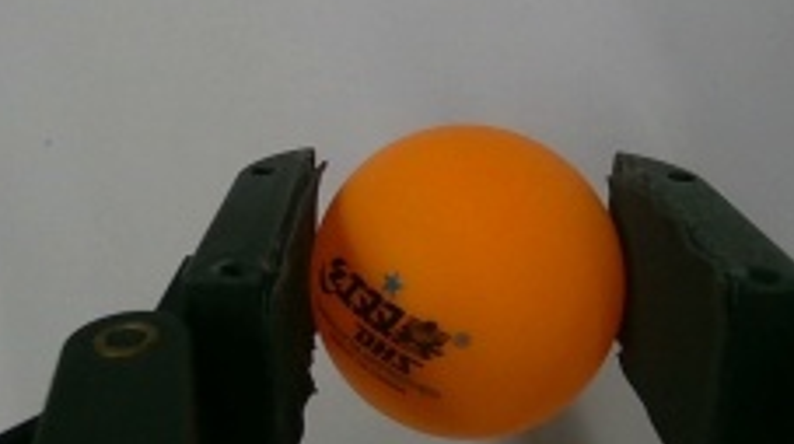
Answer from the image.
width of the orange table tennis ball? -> It measures about 1.3 inches.
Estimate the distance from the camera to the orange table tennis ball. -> 2.8 inches or so.
